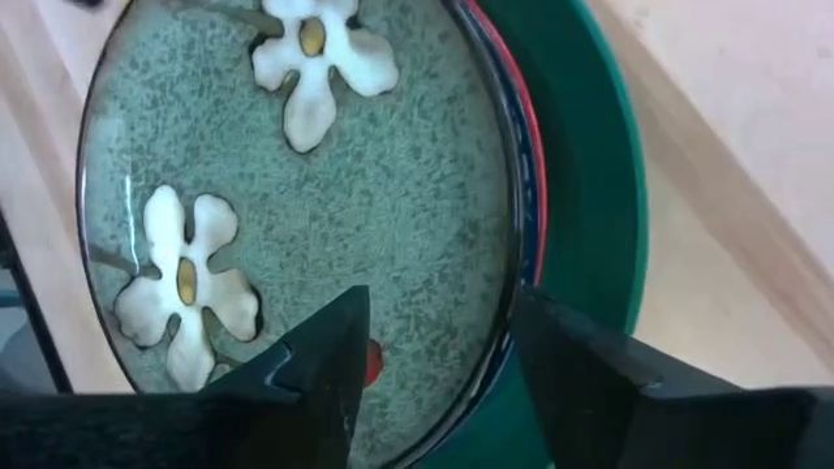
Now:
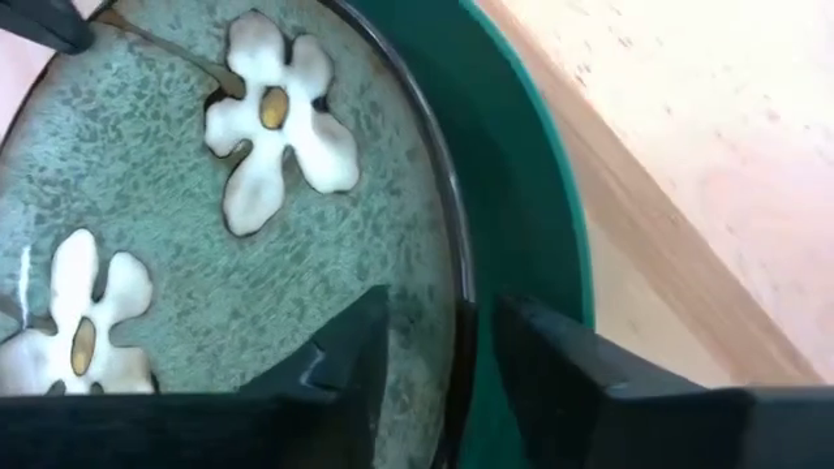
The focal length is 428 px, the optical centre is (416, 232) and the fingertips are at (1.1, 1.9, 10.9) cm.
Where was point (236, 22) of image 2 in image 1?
out of view
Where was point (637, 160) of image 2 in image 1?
[691, 102]
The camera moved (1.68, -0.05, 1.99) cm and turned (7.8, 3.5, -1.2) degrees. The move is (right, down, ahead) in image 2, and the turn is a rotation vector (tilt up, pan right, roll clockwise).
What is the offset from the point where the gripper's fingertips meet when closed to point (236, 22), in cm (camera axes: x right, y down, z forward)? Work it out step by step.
Match in image 1: out of view, so can't triangulate
Depth by eye ≈ 13.9 cm
Right of the camera = (x - centre x) * depth / focal length = (236 - 416) * 13.9 / 428 = -5.8 cm
Down from the camera = (y - centre y) * depth / focal length = (22 - 232) * 13.9 / 428 = -6.8 cm
From the fingertips = (right, down, depth) - fingertips = (-5.8, -6.8, 13.9) - (1.1, 1.9, 10.9) = (-6.9, -8.7, 3.0) cm
Is that point where the fingertips would close? no
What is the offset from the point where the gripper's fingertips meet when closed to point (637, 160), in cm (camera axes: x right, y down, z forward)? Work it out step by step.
Match in image 1: (691, 102)
Lens distortion: small, but the shift is too small to rely on once the turn is undone
Depth by eye ≈ 12.3 cm
Right of the camera = (x - centre x) * depth / focal length = (637 - 416) * 12.3 / 428 = 6.4 cm
Down from the camera = (y - centre y) * depth / focal length = (160 - 232) * 12.3 / 428 = -2.1 cm
From the fingertips = (right, down, depth) - fingertips = (6.4, -2.1, 12.3) - (1.1, 1.9, 10.9) = (5.3, -4.0, 1.4) cm
Is that point where the fingertips would close? no
